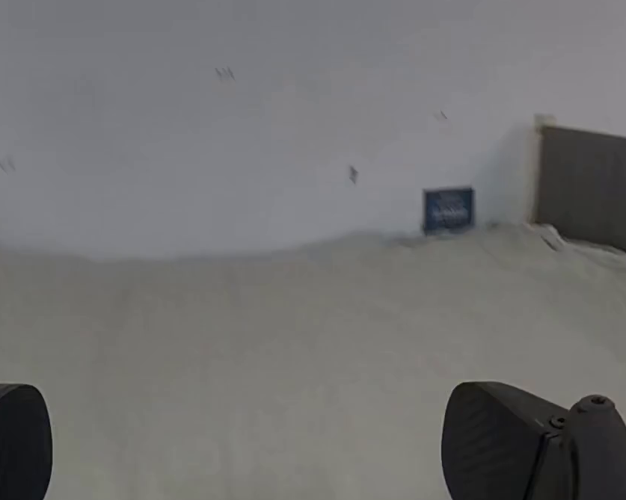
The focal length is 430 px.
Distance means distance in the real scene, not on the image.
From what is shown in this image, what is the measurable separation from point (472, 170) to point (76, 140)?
1.145m

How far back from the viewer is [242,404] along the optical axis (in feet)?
1.770

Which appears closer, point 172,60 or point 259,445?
point 259,445

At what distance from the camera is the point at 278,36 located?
38.99 inches

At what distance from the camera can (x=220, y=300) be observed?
823 mm

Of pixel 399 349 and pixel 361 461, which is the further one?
pixel 399 349

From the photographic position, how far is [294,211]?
1.156 meters

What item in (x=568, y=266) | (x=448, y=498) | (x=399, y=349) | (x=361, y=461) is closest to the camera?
(x=448, y=498)

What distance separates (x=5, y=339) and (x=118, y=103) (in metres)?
0.654

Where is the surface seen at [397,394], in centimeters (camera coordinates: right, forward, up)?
(11.9, 56.3, -19.9)

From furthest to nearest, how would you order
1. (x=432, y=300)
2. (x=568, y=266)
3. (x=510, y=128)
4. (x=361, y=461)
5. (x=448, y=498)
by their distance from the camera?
1. (x=510, y=128)
2. (x=568, y=266)
3. (x=432, y=300)
4. (x=361, y=461)
5. (x=448, y=498)

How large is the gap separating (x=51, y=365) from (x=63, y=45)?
81.4 centimetres

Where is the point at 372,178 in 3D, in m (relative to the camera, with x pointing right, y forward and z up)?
(0.171, 1.176, 0.198)

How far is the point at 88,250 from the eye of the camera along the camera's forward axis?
107.0 cm

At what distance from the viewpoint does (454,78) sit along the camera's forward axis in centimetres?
112.9

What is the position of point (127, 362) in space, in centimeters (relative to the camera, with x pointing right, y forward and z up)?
(-28.0, 60.5, -18.3)

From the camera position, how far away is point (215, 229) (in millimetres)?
1125

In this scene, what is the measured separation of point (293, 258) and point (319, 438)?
589 mm

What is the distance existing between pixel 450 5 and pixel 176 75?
2.647 ft

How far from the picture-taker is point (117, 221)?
1.062 meters

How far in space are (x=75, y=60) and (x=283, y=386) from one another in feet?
3.072

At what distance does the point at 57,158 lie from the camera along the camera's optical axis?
0.972 m
